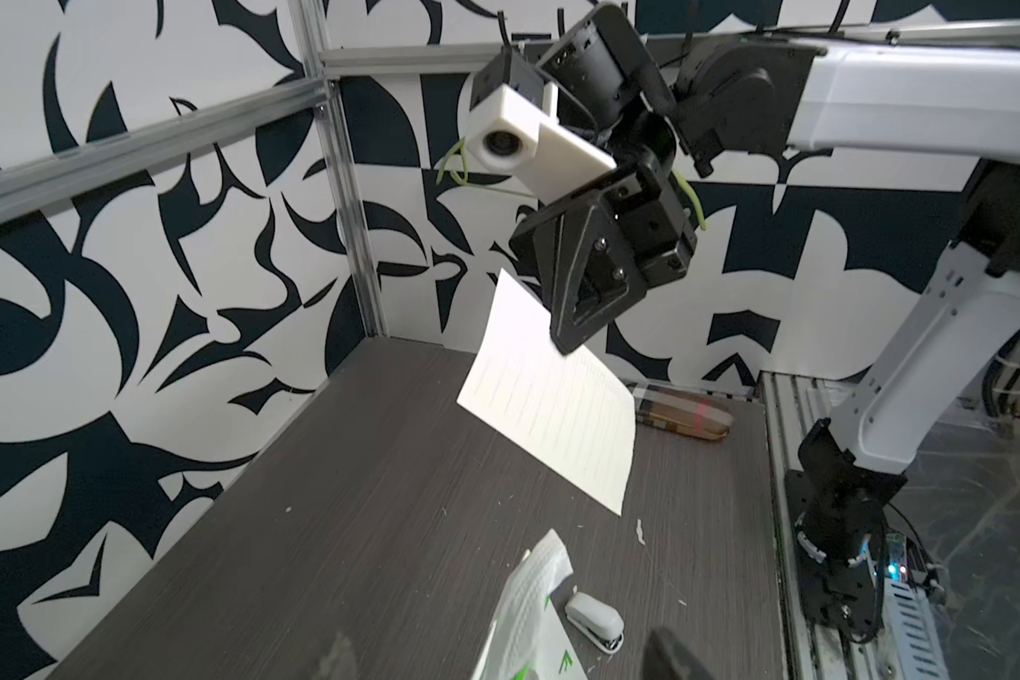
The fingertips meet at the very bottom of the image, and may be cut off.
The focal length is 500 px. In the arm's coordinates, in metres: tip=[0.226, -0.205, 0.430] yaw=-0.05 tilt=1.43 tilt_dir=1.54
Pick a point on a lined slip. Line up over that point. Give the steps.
Lined slip: pixel (553, 400)
Going straight down, the gripper lands: below the picture
Offset right in the picture: about 0.027 m
Offset up in the picture: about 0.161 m
Picture right, in the arm's axes = (cos(yaw), sin(yaw)) = (cos(-0.05), sin(-0.05)) = (0.999, -0.050)
Picture up, in the arm's axes = (-sin(yaw), cos(yaw)) = (0.050, 0.999)
Move = offset right * picture right + offset up * picture up = 0.027 * (0.999, -0.050) + 0.161 * (0.050, 0.999) = (0.035, 0.159) m
New position = tip + move = (0.226, -0.205) + (0.035, 0.159) = (0.261, -0.046) m
Distance to move = sqrt(0.035^2 + 0.159^2) = 0.163 m
Lined up before moving (within 0.02 m)? 0.163 >= 0.02, so no
